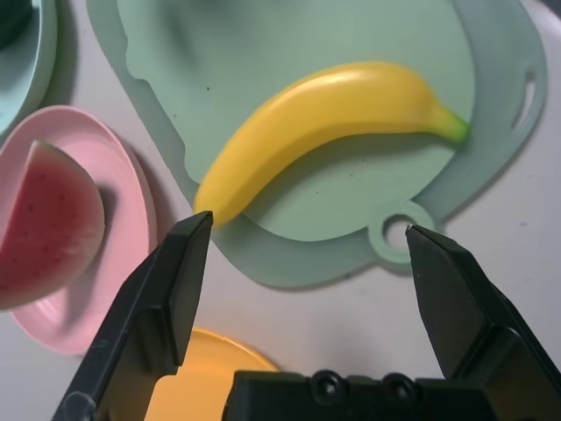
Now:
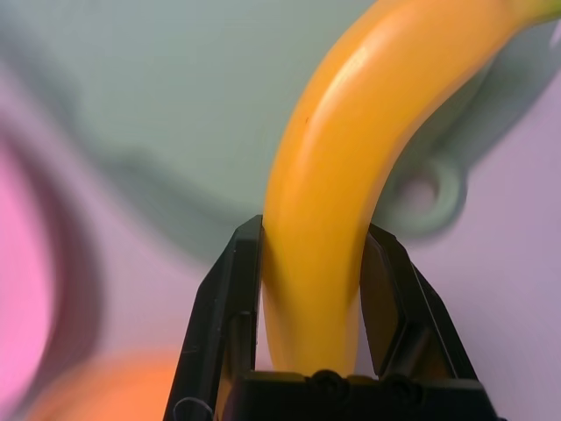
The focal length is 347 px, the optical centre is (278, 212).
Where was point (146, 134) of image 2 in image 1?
hidden
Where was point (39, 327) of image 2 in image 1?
hidden
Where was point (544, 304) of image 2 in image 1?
hidden
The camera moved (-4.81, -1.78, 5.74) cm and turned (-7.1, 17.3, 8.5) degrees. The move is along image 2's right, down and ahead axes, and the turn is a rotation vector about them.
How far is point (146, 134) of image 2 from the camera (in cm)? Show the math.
Same point in image 1: hidden, so can't triangulate
Estimated depth ≈ 15.5 cm
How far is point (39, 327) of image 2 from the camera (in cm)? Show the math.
Same point in image 1: hidden, so can't triangulate
Estimated depth ≈ 15.8 cm
